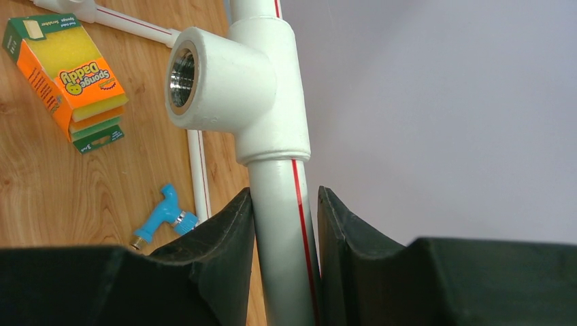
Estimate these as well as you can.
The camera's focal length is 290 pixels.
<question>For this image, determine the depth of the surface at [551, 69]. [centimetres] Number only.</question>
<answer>37.0</answer>
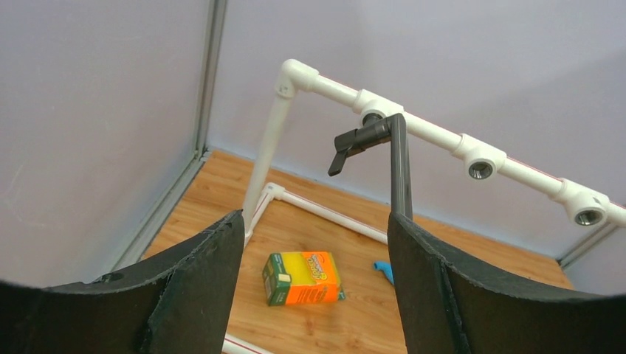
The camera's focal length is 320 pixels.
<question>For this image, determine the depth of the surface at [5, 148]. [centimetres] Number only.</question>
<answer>29.5</answer>
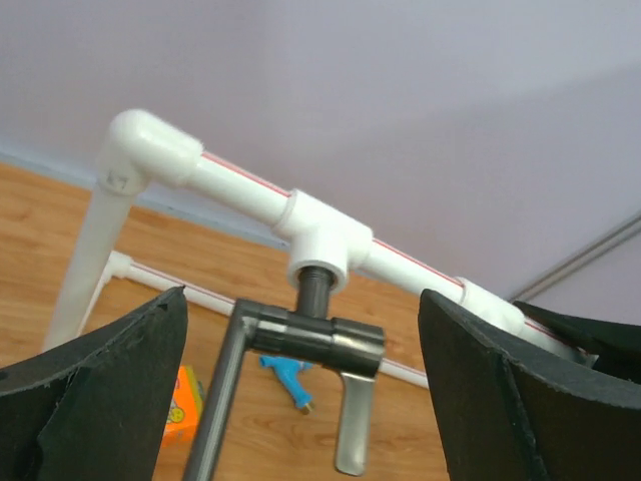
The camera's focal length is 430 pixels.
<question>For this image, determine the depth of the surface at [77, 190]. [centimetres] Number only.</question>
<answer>65.6</answer>
